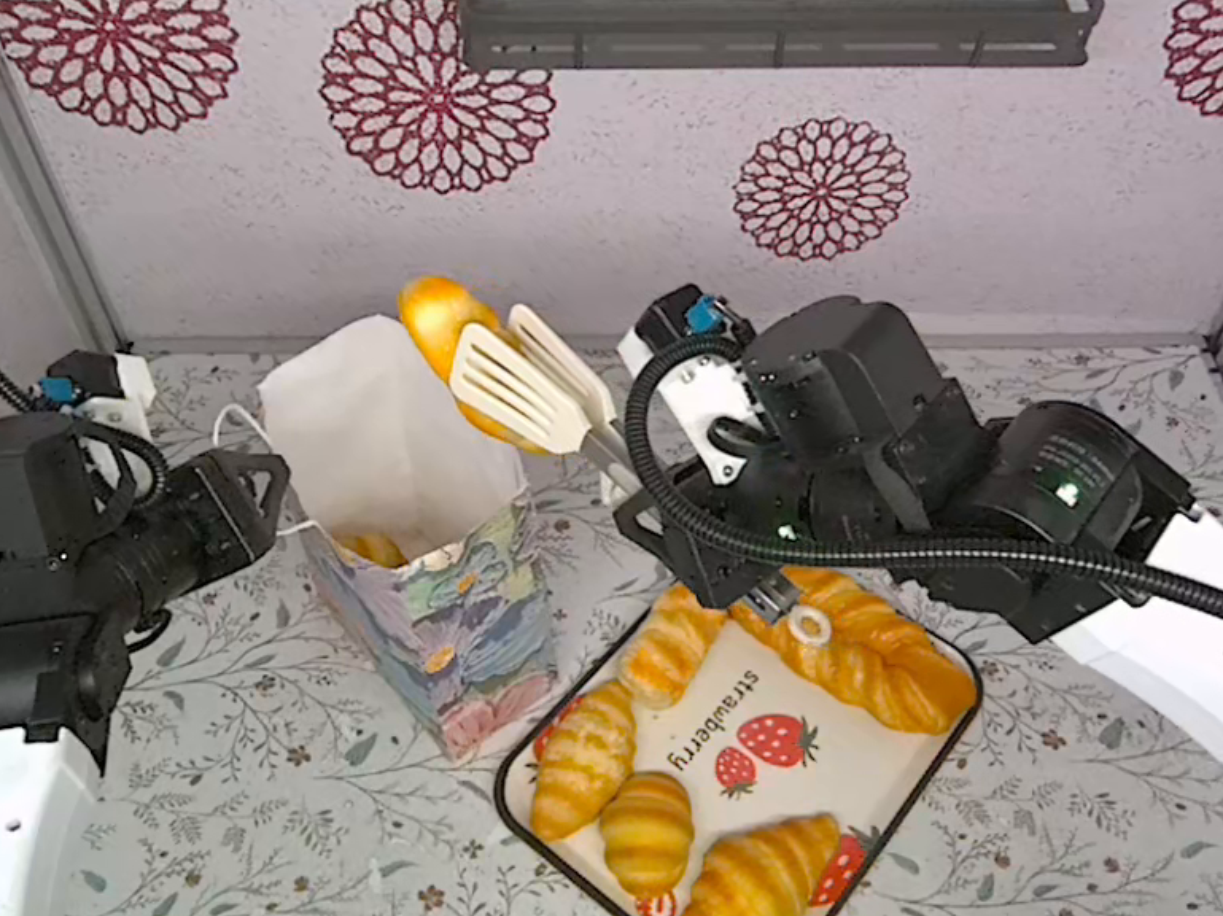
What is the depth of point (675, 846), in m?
0.868
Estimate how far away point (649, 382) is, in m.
0.521
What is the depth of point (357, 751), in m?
0.957
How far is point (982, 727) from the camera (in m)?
0.965
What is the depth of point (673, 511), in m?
0.476
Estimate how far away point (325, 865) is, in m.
0.894
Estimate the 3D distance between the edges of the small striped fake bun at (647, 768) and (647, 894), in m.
0.089
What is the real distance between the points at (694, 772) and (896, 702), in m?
0.170
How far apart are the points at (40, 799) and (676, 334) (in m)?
0.337
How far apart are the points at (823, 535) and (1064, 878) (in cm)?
52.3
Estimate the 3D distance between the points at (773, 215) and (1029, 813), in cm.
60.2
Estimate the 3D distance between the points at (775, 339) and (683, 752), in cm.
54.2
